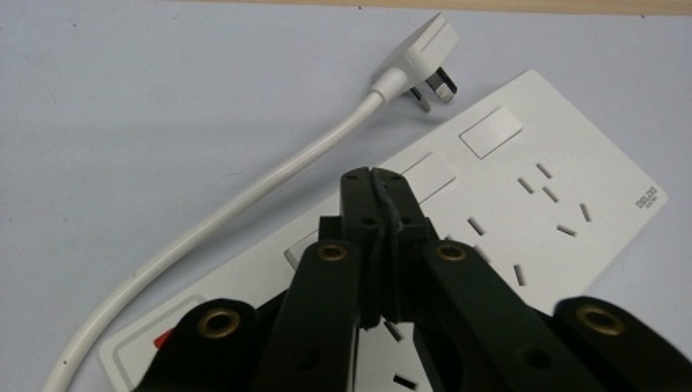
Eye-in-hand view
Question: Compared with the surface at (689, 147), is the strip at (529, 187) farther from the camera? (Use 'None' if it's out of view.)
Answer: no

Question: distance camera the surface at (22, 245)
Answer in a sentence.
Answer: From where the picture was taken, the surface at (22, 245) is about 13.6 cm away.

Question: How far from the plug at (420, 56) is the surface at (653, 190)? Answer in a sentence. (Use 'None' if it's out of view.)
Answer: The distance of the surface at (653, 190) from the plug at (420, 56) is about 11.7 cm.

